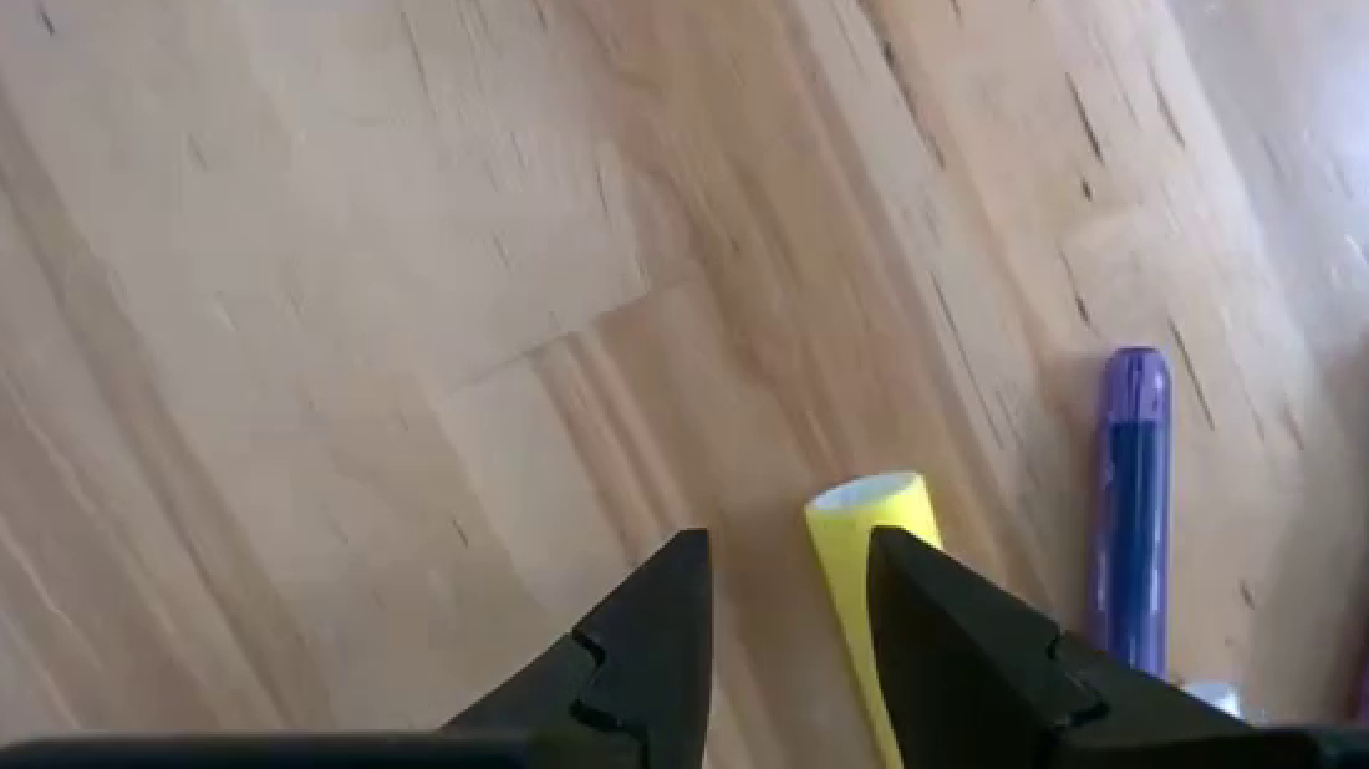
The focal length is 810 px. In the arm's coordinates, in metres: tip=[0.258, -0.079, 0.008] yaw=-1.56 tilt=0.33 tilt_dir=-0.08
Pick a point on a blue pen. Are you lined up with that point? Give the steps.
Blue pen: at (1136, 396)
Where the gripper would land: (784, 532)
Error right in the image ~ 0.056 m
Error up in the image ~ 0.021 m
Image right, in the arm's axes = (cos(yaw), sin(yaw)) = (cos(-1.56), sin(-1.56)) = (0.011, -1.000)
Image up, in the arm's axes = (-sin(yaw), cos(yaw)) = (1.000, 0.011)
Move = error right * image right + error up * image up = 0.056 * (0.011, -1.000) + 0.021 * (1.000, 0.011) = (0.022, -0.056) m
New position = tip + move = (0.258, -0.079) + (0.022, -0.056) = (0.280, -0.135) m
Distance to move = sqrt(0.022**2 + (-0.056)**2) = 0.060 m
Lined up (within 0.02 m)? 0.060 >= 0.02, so no
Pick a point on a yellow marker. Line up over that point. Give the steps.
Yellow marker: at (882, 498)
Where the gripper would land: (784, 532)
Error right in the image ~ 0.013 m
Error up in the image ~ 0.006 m
Image right, in the arm's axes = (cos(yaw), sin(yaw)) = (cos(-1.56), sin(-1.56)) = (0.011, -1.000)
Image up, in the arm's axes = (-sin(yaw), cos(yaw)) = (1.000, 0.011)
Move = error right * image right + error up * image up = 0.013 * (0.011, -1.000) + 0.006 * (1.000, 0.011) = (0.006, -0.013) m
New position = tip + move = (0.258, -0.079) + (0.006, -0.013) = (0.264, -0.092) m
Distance to move = sqrt(0.006**2 + (-0.013)**2) = 0.014 m
Lined up before moving (within 0.02 m)? 0.014 < 0.02, so yes
